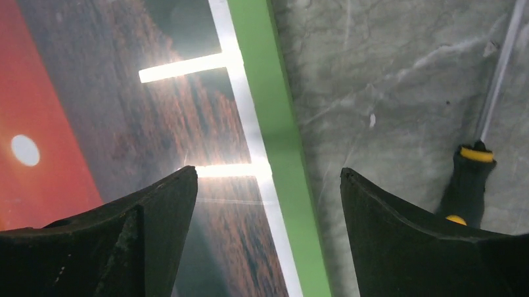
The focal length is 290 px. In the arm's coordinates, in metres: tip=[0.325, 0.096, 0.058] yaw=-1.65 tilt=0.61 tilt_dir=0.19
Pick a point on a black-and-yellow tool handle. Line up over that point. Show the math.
Black-and-yellow tool handle: at (462, 204)
Spot straight below the gripper: (283, 147)
Offset right in the image ~ 0.110 m
Offset up in the image ~ -0.026 m
Image right, in the arm's axes = (cos(yaw), sin(yaw)) = (cos(-1.65), sin(-1.65)) = (-0.079, -0.997)
Image up, in the arm's axes = (-sin(yaw), cos(yaw)) = (0.997, -0.079)
Move = offset right * image right + offset up * image up = 0.110 * (-0.079, -0.997) + (-0.026) * (0.997, -0.079) = (-0.035, -0.108) m
Goal = tip + move = (0.325, 0.096) + (-0.035, -0.108) = (0.290, -0.012) m
Distance to move = sqrt((-0.035)**2 + (-0.108)**2) = 0.114 m
Already lined up (within 0.02 m)? 0.114 >= 0.02, so no
